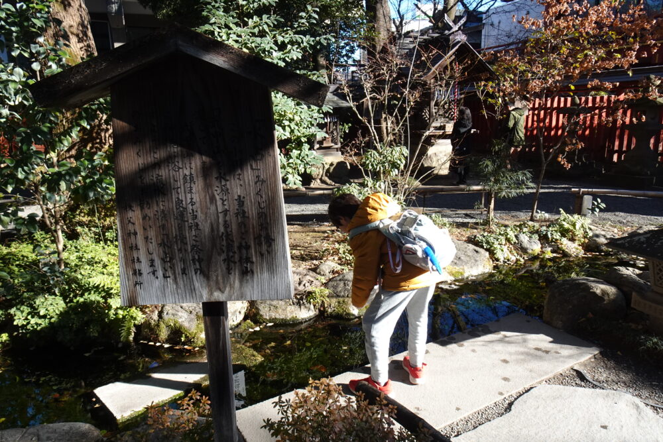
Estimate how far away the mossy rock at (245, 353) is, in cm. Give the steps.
Opposite edges: (231, 351), (263, 359)
True size ≈ 31.0 cm
Size in pixels = √((263 - 231)² + (359 - 351)²) = 33 px
Focal length ≈ 470 px
Depth = focal length · true size / size in pixels = 470 · 31.0 / 33 = 441.5 cm
